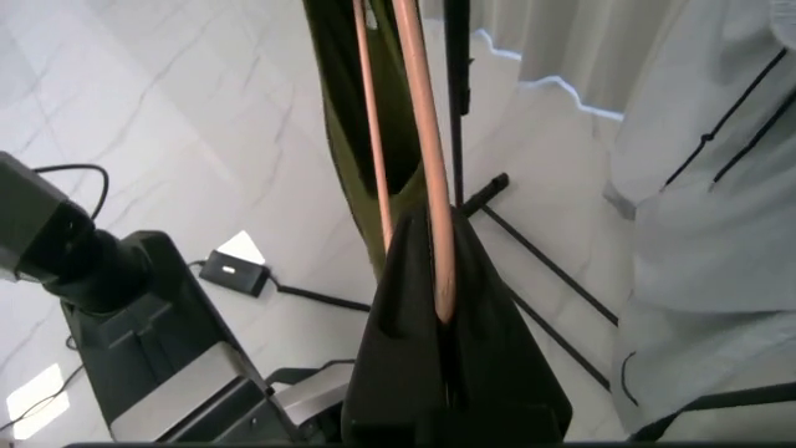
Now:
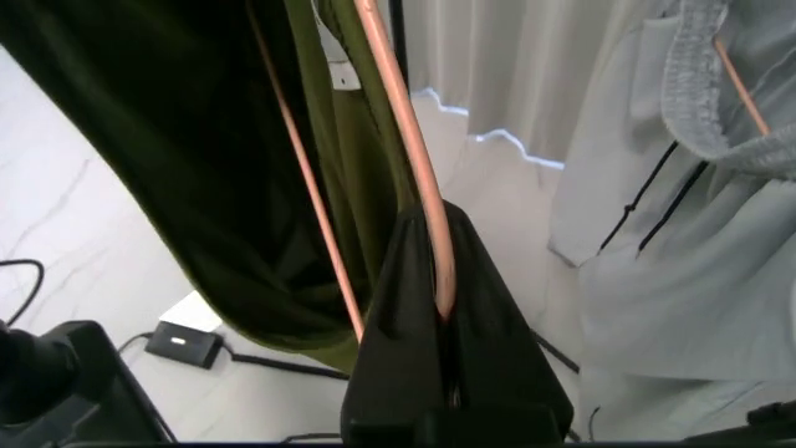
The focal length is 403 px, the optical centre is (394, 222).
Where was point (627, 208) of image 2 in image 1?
[704, 137]
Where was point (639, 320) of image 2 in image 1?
[704, 256]
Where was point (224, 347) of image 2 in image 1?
[270, 279]
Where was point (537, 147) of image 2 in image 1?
[594, 96]
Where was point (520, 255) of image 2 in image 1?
[566, 207]
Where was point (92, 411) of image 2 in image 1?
[165, 308]
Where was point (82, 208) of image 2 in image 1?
[139, 143]
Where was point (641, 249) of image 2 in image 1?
[715, 181]
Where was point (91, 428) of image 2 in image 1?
[165, 322]
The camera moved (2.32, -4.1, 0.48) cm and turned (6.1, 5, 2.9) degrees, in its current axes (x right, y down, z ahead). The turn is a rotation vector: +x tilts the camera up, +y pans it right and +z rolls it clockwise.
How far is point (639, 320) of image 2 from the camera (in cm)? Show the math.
Match in image 1: (704, 256)
Lens distortion: small
Corrected for the turn = (704, 256) rotated by (-6.1, -5, -2.9) degrees = (657, 282)
Shift in y = 282 - 320 = -38 px
Pixels from centre = 282 - 222 = 60 px
Depth = (focal length × move down - pixels from centre × move ahead) / shift = (403 × (-4.1) - 60 × 0.48) / (-38) = (-1652.3 - 28.8) / (-38) = -1681.1 / (-38) = 44.2 cm
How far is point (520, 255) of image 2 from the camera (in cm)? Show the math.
Match in image 1: (566, 207)
Lens distortion: small
Corrected for the turn = (566, 207) rotated by (-6.1, -5, -2.9) degrees = (526, 242)
Shift in y = 242 - 255 = -13 px
Pixels from centre = 242 - 222 = 20 px
Depth = (focal length × move down - pixels from centre × move ahead) / shift = (403 × (-4.1) - 20 × 0.48) / (-13) = (-1652.3 - 9.6) / (-13) = -1661.9 / (-13) = 127.8 cm
